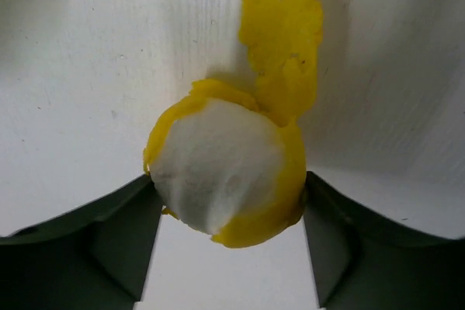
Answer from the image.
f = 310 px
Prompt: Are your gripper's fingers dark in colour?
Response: Yes, they're dark.

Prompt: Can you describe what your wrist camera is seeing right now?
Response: Two dark gripper fingers are on either side of a rounded white and yellow object, possibly a partly peeled lemon, with a yellow strip extending from it over a pale surface.

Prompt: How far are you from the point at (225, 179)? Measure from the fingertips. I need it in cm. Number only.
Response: 4.1

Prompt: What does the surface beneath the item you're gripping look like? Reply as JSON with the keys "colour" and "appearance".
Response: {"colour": "whitish grey", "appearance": "plain, with a few small dark specks"}

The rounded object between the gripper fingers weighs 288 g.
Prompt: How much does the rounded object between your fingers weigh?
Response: 288 g

